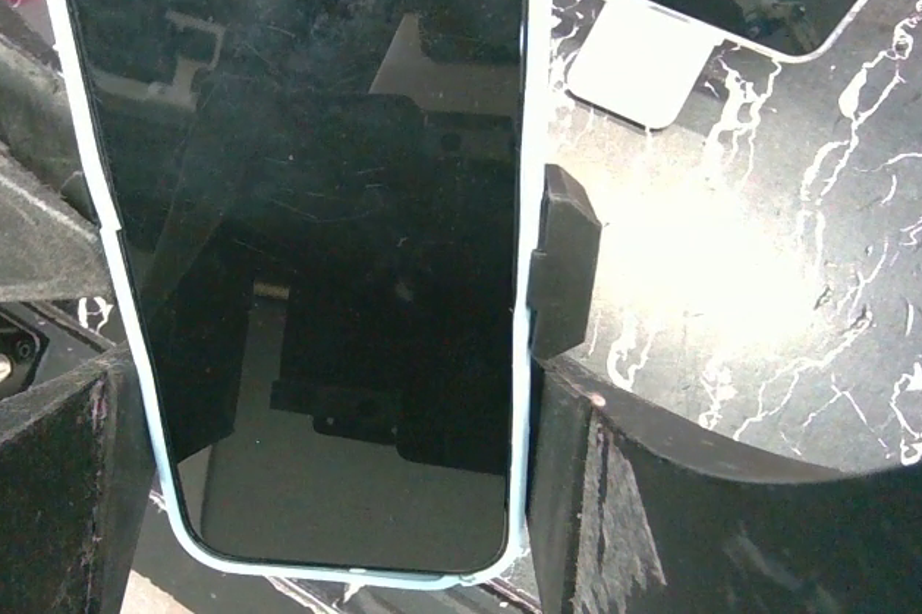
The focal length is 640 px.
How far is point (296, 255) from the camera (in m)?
0.112
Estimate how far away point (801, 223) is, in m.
0.352
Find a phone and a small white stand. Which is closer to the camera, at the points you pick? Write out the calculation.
Phone: pixel (305, 57), depth ≈ 10.0 cm
Small white stand: pixel (645, 50), depth ≈ 37.0 cm
Compare the depths: 10.0 < 37.0
Answer: phone
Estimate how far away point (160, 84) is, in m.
0.101
